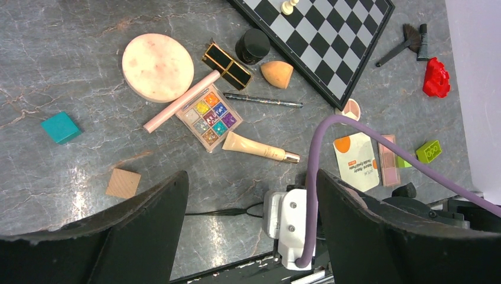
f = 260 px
To be level with the blush palette at 211,118, the gripper must still advance 17.7cm.
Measured at the fingertips, my distance to the green cube at 61,129 is 23.6cm.
The forward offset of the cream tube at 237,143 from the gripper's fingertips along the tool axis is 15.2cm.
The side offset from the fingertips to the blush palette at 211,118 works out to 5.8cm left.
